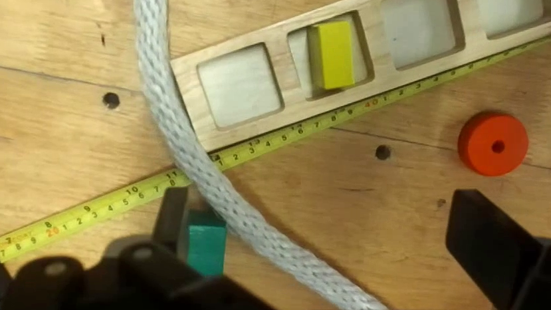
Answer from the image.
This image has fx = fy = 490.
From the camera's angle, does the yellow block at (329,36) head right if it's pushed away from the green block at (208,227)?
Answer:
yes
If this image were mirrored left-to-right, would the extended tape measure at (102,209) then be to the left or right of the green block at (208,227)?
Answer:
right
